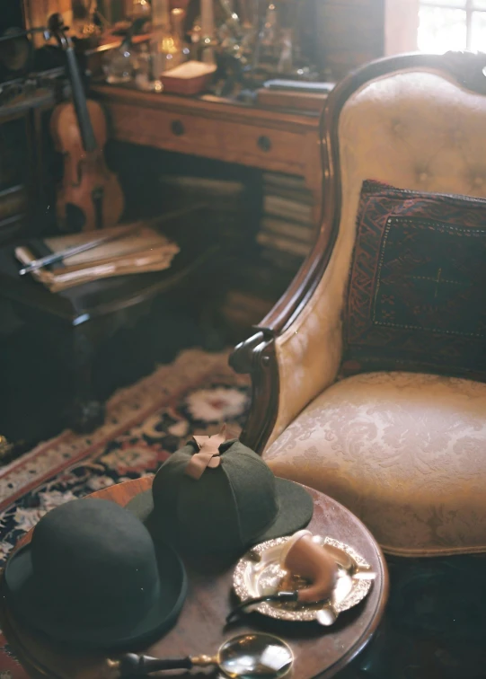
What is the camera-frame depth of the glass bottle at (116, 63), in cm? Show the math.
Opposite edges: (124, 42), (124, 83)
True span across the line of sight ≈ 13.9 cm
Span in pixels = 83 − 42 = 41 px
Focal length ≈ 810 px
Distance = focal length × true span ÷ span in pixels = 810 × 13.9 ÷ 41 = 274.6 cm
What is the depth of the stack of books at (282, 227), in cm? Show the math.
Opposite edges: (291, 175), (283, 268)
True span across the line of sight ≈ 31.1 cm
Span in pixels = √((291 − 283)² + (268 − 175)²) = 93 px
Distance = focal length × true span ÷ span in pixels = 810 × 31.1 ÷ 93 = 270.9 cm
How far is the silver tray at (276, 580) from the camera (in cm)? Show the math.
Opposite edges: (232, 574), (373, 580)
True span across the line of sight ≈ 19.9 cm
Span in pixels = √((373 − 232)² + (580 − 574)²) = 141 px
Distance = focal length × true span ÷ span in pixels = 810 × 19.9 ÷ 141 = 114.3 cm
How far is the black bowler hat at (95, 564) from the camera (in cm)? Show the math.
Opposite edges: (4, 573), (185, 573)
True span across the line of sight ≈ 23.3 cm
Span in pixels = 185 − 4 = 181 px
Distance = focal length × true span ÷ span in pixels = 810 × 23.3 ÷ 181 = 104.3 cm
